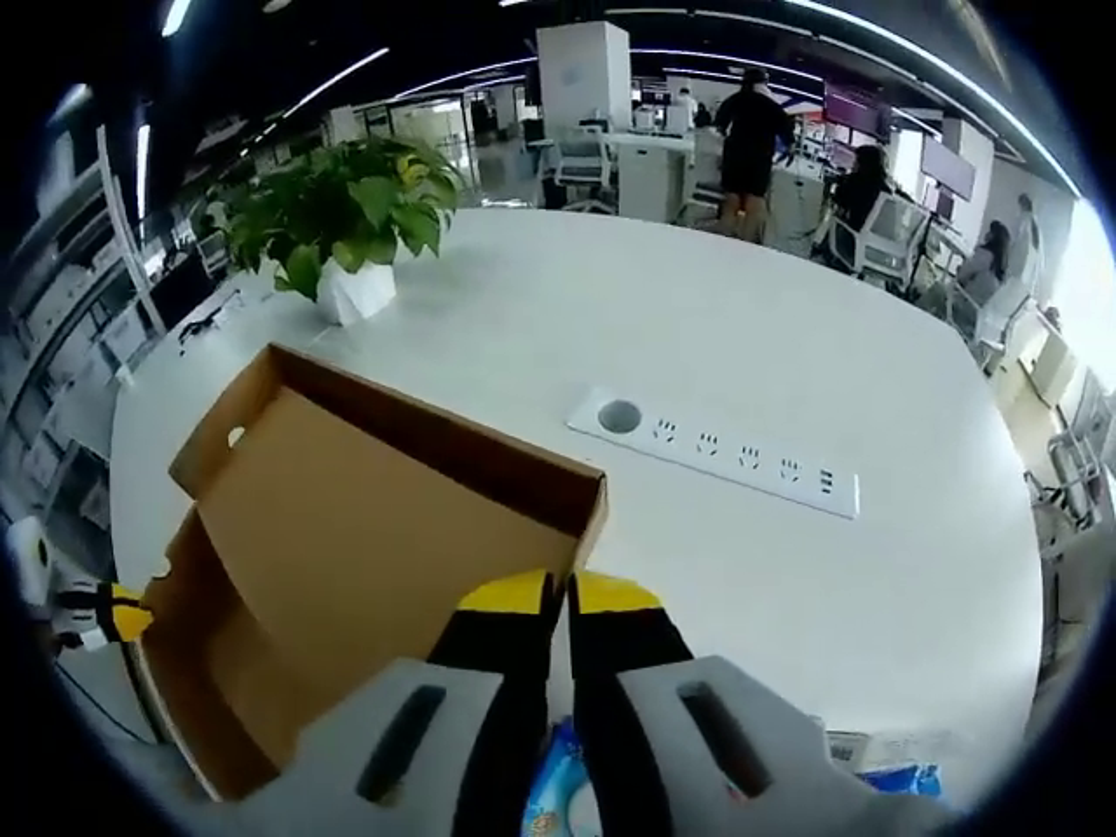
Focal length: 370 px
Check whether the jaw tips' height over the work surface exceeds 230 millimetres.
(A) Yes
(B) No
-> B
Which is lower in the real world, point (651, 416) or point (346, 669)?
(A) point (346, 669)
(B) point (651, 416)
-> B
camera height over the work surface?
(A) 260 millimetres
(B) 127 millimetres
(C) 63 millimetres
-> A
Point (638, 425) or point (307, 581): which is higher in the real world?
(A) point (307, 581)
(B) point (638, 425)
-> A
